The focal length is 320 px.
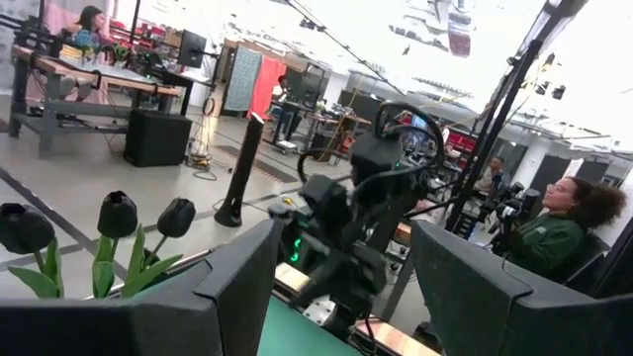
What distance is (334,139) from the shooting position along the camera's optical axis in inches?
227.33

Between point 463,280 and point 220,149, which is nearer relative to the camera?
point 463,280

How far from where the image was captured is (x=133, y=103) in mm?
3561

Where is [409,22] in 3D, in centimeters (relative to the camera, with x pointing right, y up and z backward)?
(142.4, 246.7, -495.4)

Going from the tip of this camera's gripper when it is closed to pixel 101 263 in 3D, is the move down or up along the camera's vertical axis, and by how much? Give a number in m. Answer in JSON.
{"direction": "down", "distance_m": 0.065}

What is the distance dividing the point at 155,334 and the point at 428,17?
5.739 m

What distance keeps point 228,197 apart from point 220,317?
294.3 centimetres

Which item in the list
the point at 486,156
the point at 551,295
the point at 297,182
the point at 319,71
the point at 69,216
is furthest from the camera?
the point at 319,71

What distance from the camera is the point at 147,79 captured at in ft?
11.543

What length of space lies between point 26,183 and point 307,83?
161.50 inches

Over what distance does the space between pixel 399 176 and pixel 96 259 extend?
0.357m

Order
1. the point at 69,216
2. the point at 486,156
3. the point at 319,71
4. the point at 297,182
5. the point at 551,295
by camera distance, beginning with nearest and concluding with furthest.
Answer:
the point at 551,295 < the point at 486,156 < the point at 69,216 < the point at 297,182 < the point at 319,71

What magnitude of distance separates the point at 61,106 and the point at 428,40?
484.3 centimetres

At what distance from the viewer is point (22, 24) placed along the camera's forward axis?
9.523 feet

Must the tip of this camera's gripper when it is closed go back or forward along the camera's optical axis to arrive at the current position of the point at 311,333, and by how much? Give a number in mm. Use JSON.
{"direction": "forward", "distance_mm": 570}

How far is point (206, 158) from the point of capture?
4228 millimetres

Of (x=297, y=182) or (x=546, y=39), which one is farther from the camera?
(x=297, y=182)

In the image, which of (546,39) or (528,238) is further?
(546,39)

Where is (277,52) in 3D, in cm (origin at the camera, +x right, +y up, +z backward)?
(-69.5, 216.5, -541.1)

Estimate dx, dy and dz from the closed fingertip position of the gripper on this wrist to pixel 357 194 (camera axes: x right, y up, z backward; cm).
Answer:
(3.8, 0.2, -28.3)

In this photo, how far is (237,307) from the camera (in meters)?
0.067

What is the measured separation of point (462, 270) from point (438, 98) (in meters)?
5.695

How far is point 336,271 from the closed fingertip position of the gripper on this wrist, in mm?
245

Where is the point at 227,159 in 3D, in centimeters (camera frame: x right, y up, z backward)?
(-131.5, 30.5, -465.5)

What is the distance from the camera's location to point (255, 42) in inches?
212.52

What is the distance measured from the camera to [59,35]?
9.664 feet

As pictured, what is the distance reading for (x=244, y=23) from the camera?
209.24 inches
